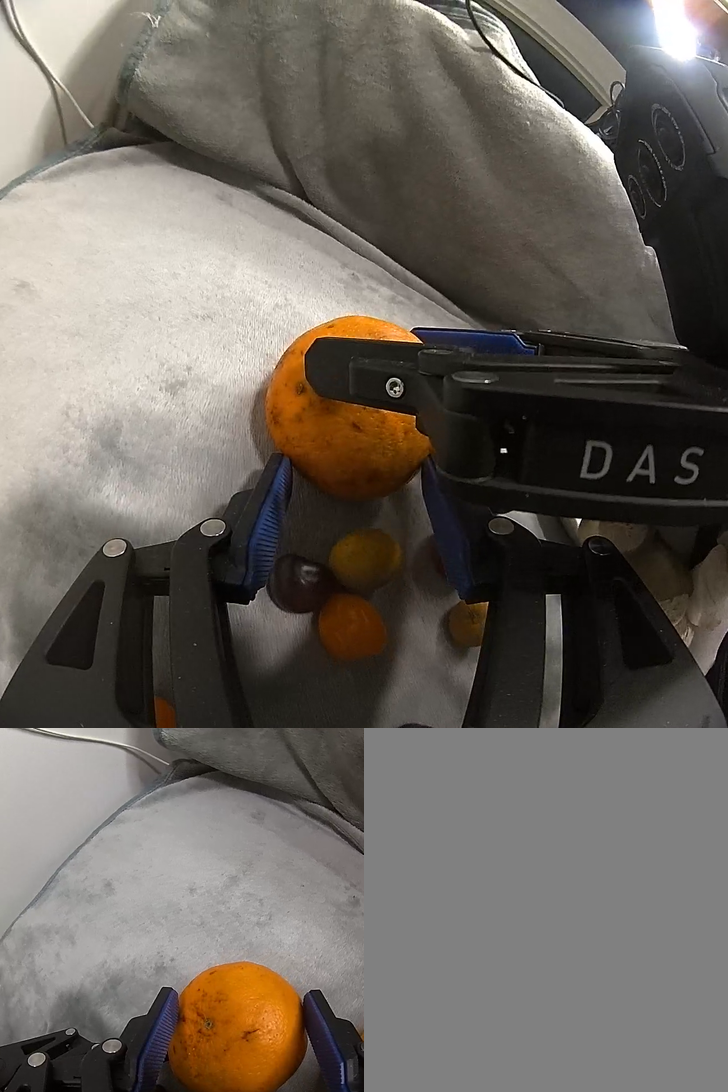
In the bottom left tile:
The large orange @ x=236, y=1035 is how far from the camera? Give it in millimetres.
Roughly 97mm.

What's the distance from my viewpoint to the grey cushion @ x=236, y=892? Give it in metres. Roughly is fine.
Roughly 0.19m.

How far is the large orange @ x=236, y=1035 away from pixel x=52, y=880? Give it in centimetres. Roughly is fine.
Roughly 28cm.

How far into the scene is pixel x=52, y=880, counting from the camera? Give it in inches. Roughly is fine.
Roughly 11in.

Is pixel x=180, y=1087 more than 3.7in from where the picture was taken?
Yes.

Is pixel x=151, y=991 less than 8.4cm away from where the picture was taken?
No.

